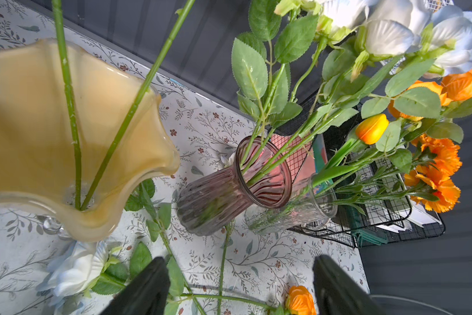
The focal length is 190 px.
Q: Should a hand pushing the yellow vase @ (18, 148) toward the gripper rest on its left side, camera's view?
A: yes
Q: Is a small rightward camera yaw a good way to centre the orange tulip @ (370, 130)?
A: yes
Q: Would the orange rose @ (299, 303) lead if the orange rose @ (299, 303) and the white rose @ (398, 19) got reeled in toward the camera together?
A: no
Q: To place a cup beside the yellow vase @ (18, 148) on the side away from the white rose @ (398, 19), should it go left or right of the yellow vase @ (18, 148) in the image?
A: left
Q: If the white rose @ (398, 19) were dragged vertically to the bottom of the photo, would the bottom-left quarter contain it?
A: no
